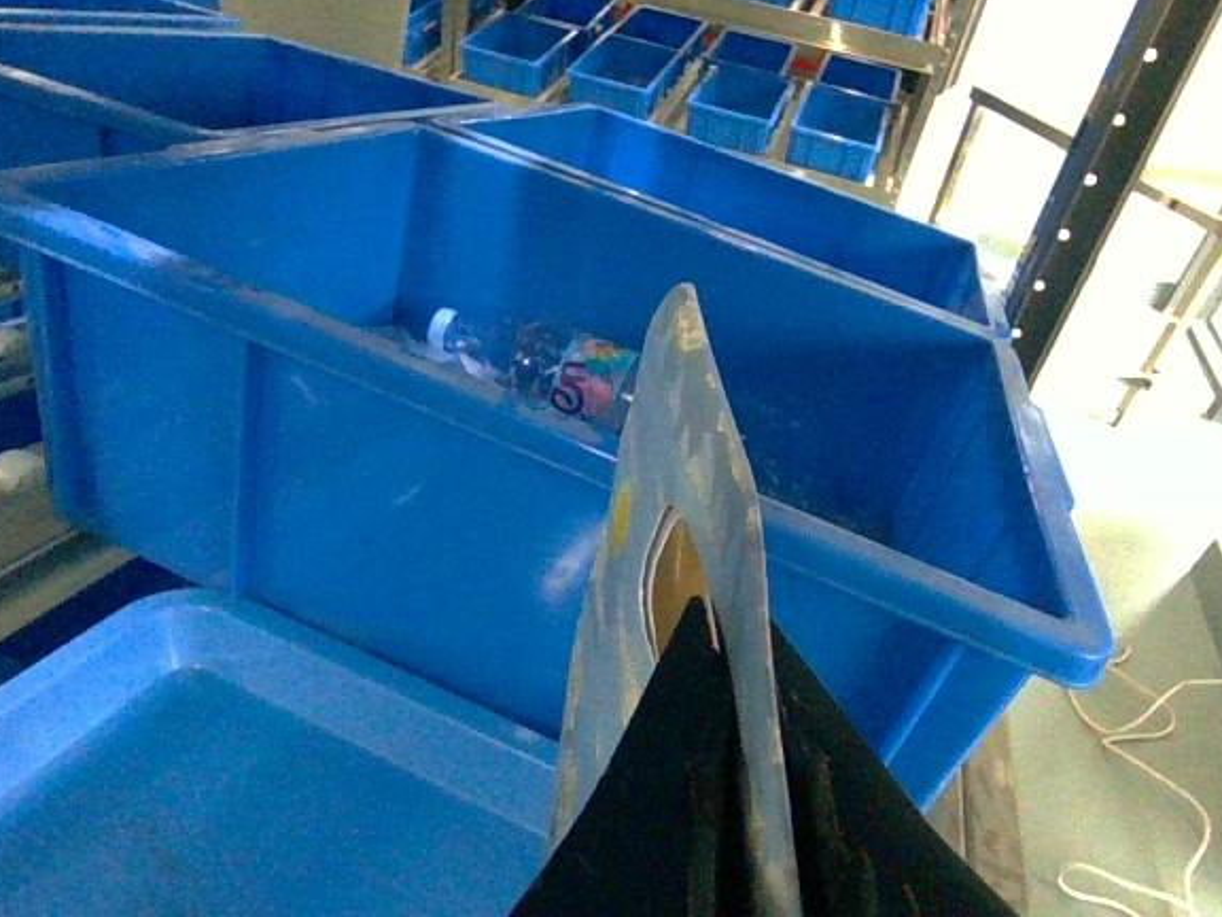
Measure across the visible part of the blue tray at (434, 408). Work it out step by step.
Physical span ≈ 42.8 cm
Opposite edges: (23, 258), (1107, 655)
Apparent span = √((1107 - 23)² + (655 - 258)²) = 1154 px
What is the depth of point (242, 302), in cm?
31.3
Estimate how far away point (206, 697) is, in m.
0.376
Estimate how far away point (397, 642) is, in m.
0.373
